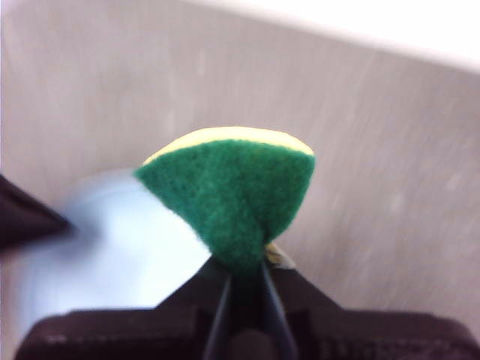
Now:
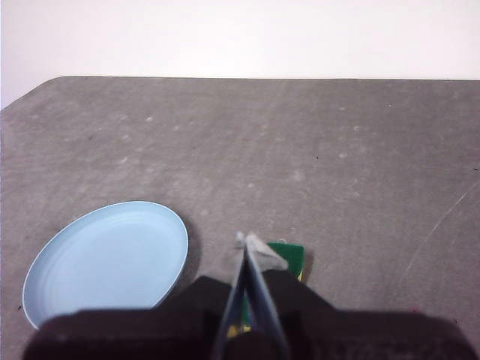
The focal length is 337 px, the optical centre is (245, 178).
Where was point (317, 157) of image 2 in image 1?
[421, 174]
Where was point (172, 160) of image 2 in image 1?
hidden
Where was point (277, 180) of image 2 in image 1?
[371, 198]
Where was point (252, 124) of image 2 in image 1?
[333, 104]
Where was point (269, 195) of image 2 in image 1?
[361, 219]
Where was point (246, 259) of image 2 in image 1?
on the gripper
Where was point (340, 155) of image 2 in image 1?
[451, 177]
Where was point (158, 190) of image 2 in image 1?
hidden
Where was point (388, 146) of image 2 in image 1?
out of view
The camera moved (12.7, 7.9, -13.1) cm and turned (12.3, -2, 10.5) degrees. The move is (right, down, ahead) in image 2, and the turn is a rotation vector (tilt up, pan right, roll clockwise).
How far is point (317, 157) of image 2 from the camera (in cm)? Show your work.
Match in image 1: (421, 174)
Lens distortion: small
With the camera's turn undone = (421, 174) rotated by (-12.3, 2, -10.5) degrees = (441, 213)
Shift in x = 441 - 317 = 124 px
Pixels from centre = 441 - 245 = 196 px
Depth = (focal length * move right - pixels from centre * move ahead) / shift = (337 * 12.7 - 196 * (-13.1)) / 124 = (4279.9 - (-2567.6)) / 124 = 6847.5 / 124 = 55.2 cm
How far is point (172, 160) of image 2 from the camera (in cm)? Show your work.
Match in image 1: hidden, so can't triangulate
Depth by eye ≈ 59.9 cm
